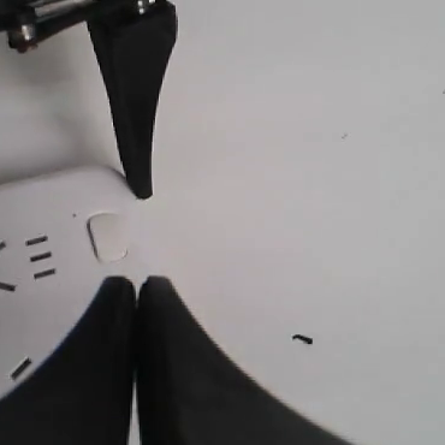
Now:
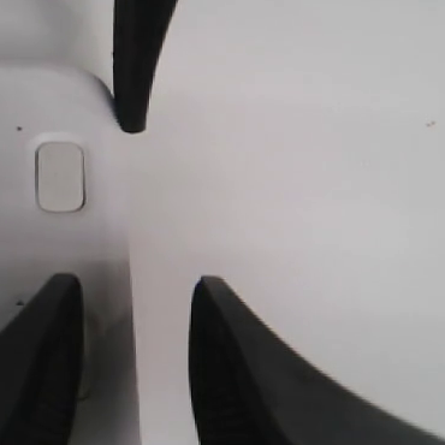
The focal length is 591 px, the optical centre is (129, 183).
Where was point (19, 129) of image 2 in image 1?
[74, 215]
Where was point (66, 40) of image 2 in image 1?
[82, 143]
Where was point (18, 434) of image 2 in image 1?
on the gripper
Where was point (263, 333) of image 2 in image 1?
on the gripper
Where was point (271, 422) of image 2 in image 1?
on the gripper
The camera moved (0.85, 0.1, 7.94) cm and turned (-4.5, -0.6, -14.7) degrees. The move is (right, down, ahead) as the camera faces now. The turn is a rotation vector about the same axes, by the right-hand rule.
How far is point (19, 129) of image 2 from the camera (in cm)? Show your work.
Match in image 1: (74, 215)
Lens distortion: small
Corrected for the turn = (74, 215) rotated by (4.5, 0.6, 14.7) degrees = (80, 155)
Disparity in x = 80 - 19 = 61 px
Pixels from centre = 80 - 129 = -49 px
Depth = (focal length × move right - pixels from centre × move ahead) / disparity = (591 × 0.85 - (-49) × 7.94) / 61 = (502.35 - (-389.06)) / 61 = 891.41 / 61 = 14.6 cm
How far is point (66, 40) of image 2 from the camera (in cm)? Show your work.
Match in image 1: (82, 143)
Lens distortion: small
Corrected for the turn = (82, 143) rotated by (4.5, 0.6, 14.7) degrees = (105, 87)
Disparity in y = 87 - 40 = 47 px
Pixels from centre = 87 - 183 = -96 px
Depth = (focal length × move down - pixels from centre × move ahead) / disparity = (591 × 0.1 - (-96) × 7.94) / 47 = (59.1 - (-762.24)) / 47 = 821.34 / 47 = 17.5 cm
